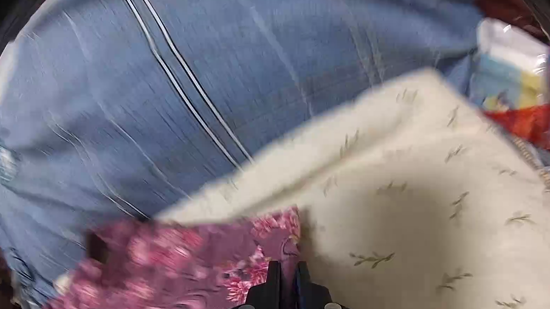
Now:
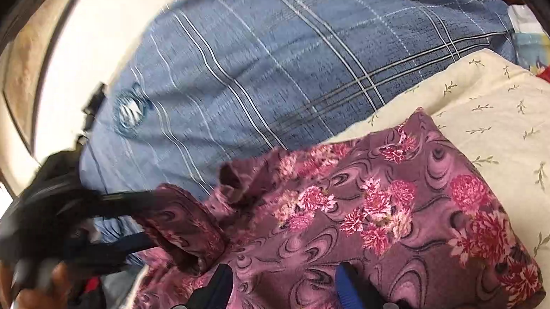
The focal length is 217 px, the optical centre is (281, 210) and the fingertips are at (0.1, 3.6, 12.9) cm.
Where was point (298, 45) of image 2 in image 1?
[130, 80]
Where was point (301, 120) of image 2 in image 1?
[147, 185]
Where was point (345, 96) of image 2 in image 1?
[194, 151]
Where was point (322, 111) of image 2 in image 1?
[168, 171]
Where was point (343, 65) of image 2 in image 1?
[187, 111]
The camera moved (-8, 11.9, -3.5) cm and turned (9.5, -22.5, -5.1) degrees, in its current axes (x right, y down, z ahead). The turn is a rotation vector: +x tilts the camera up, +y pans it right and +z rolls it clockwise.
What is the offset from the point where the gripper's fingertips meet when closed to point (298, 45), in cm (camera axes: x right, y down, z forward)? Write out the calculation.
In image 1: (130, 80)
Lens distortion: too large to triangulate
Estimated depth ≈ 21.7 cm
Right of the camera ≈ 2.1 cm
Down from the camera ≈ -21.3 cm
Offset = (right, down, depth) - fingertips = (2.1, -21.3, 21.7) - (0.1, 3.6, 12.9) = (2.0, -24.9, 8.8) cm
Would closing now pinch that exact spot? no
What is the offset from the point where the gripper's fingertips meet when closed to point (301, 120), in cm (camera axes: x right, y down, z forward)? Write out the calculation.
In image 1: (147, 185)
Lens distortion: large, but it mostly cancels out here
With the camera's turn undone = (147, 185) rotated by (-9.5, 22.5, 5.1) degrees = (247, 216)
Shift in y = 216 - 120 = 96 px
Pixels from centre = 216 - 210 = 6 px
Depth = (focal length · move down - pixels from centre · move ahead) / shift = (217 · 11.9 - 6 · (-3.5)) / 96 = (2582.3 - (-21)) / 96 = 2603.3 / 96 = 27.1 cm
Right of the camera ≈ 2.7 cm
Down from the camera ≈ -12.0 cm
Offset = (right, down, depth) - fingertips = (2.7, -12.0, 27.1) - (0.1, 3.6, 12.9) = (2.6, -15.6, 14.2) cm
Would closing now pinch that exact spot? no
